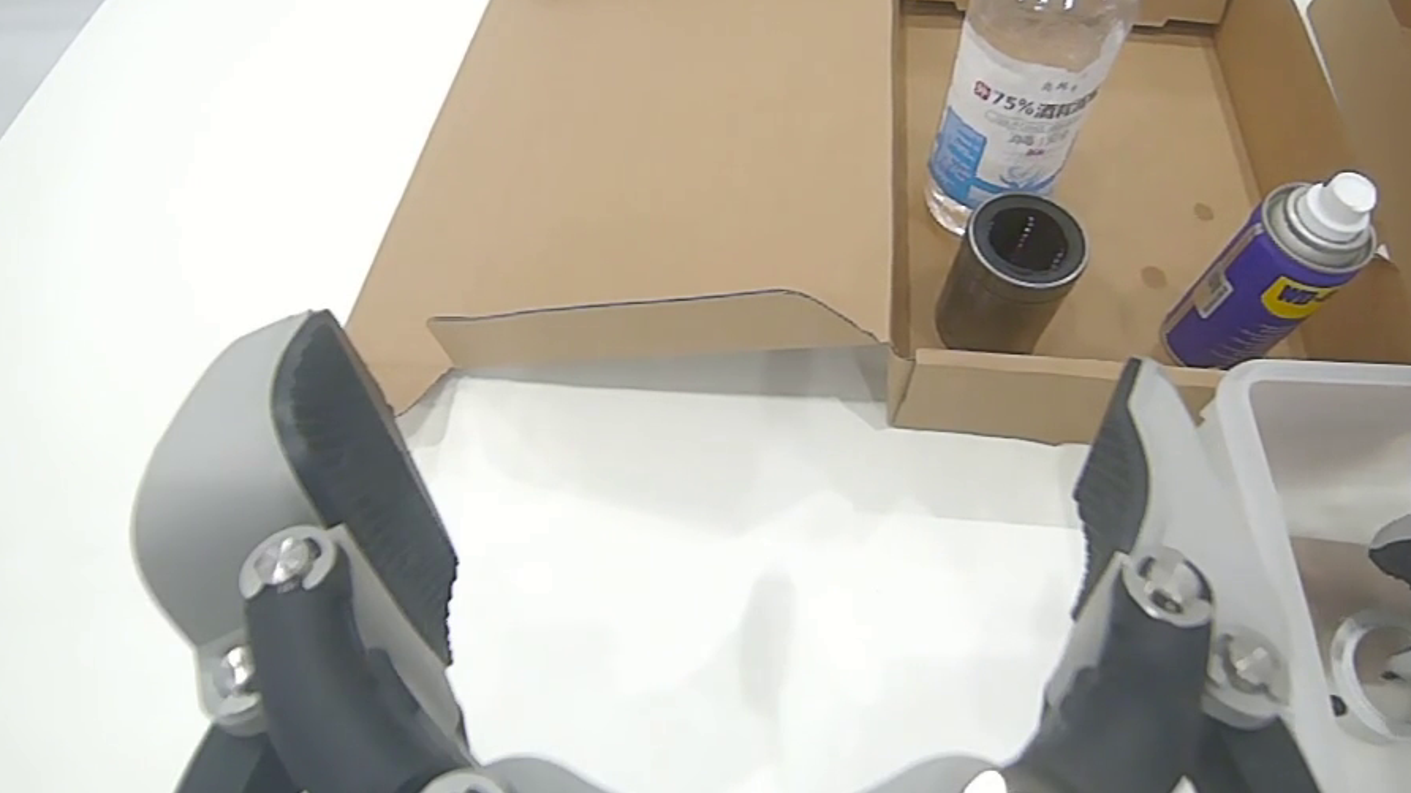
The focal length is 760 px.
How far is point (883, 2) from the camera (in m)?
0.404
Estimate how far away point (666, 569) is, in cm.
32.0
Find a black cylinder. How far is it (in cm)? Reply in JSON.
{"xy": [1014, 268], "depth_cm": 30.7}
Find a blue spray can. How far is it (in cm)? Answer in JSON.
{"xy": [1266, 268], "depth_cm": 29.2}
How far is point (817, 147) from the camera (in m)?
0.361
